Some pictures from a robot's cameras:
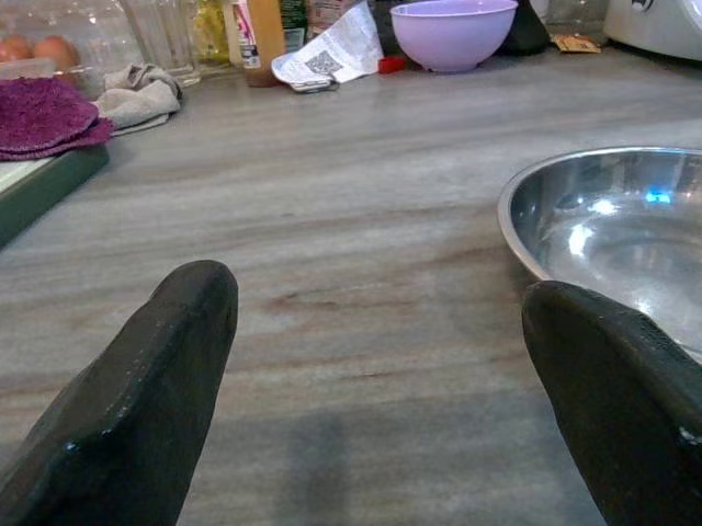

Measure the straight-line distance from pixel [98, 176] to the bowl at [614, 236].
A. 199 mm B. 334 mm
B.
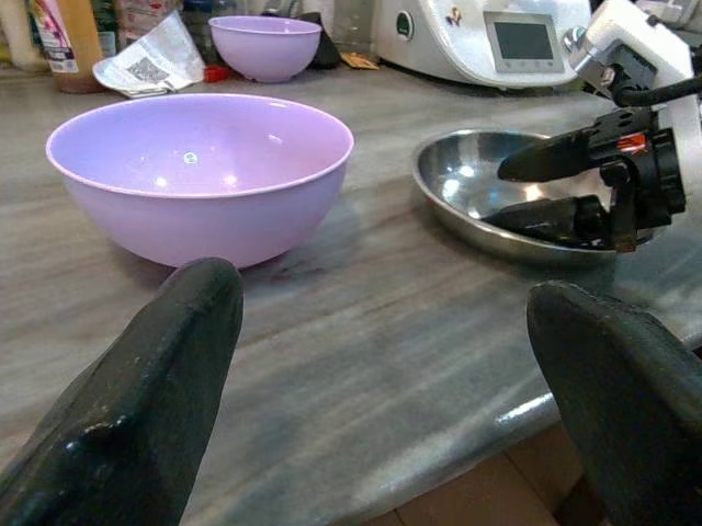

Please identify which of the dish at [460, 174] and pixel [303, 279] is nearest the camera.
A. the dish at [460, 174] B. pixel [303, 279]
B.
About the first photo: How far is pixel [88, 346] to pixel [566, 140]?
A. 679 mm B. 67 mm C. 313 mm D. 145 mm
C.
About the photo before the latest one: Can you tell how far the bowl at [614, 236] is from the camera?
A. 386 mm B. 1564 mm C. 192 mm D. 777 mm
C.
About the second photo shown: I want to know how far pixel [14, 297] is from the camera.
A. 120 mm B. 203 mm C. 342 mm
B.
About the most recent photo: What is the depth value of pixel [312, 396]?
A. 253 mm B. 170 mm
B.
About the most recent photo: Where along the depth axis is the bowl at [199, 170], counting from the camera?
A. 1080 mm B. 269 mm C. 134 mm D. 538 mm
B.
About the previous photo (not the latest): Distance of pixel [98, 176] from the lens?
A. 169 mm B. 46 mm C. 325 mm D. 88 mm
C.
